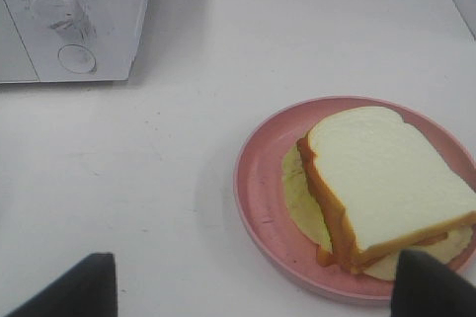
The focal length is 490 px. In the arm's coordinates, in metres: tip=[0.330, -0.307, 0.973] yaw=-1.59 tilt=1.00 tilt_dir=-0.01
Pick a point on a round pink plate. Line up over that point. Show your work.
Round pink plate: pixel (261, 188)
Where the gripper would land: below the picture
Offset right in the picture ≈ 0.010 m
Offset up in the picture ≈ 0.195 m
Picture right, in the arm's axes = (cos(yaw), sin(yaw)) = (cos(-1.59), sin(-1.59)) = (-0.019, -1.000)
Picture up, in the arm's axes = (-sin(yaw), cos(yaw)) = (1.000, -0.019)
Move = offset right * picture right + offset up * picture up = 0.010 * (-0.019, -1.000) + 0.195 * (1.000, -0.019) = (0.195, -0.014) m
Target = tip + move = (0.330, -0.307) + (0.195, -0.014) = (0.525, -0.321) m
Length of the move = sqrt(0.195^2 + (-0.014)^2) = 0.196 m
Lined up already (within 0.02 m)? 0.196 >= 0.02, so no
